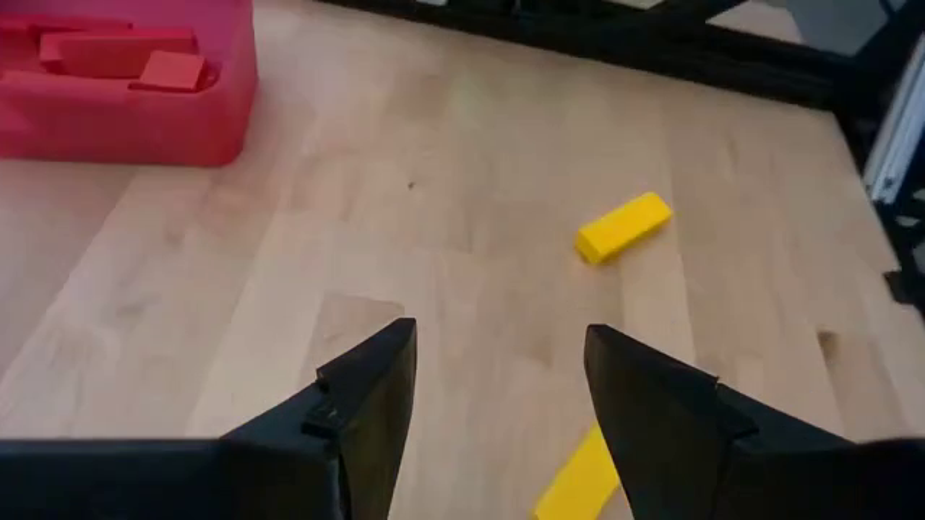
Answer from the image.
Query: need width of the yellow block at (x=643, y=214)
(in centimetres) Answer in JSON.
Result: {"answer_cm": 2.5}
Query: Not the pixel distance, the real one: how far is the yellow block at (x=643, y=214) from the red tray at (x=84, y=123) (centimetres)? Answer in JSON.
Result: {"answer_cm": 35.7}
Query: If I'm looking through this camera, how far away is the yellow block at (x=643, y=214) (centimetres)? Answer in JSON.
Result: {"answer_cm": 32.9}
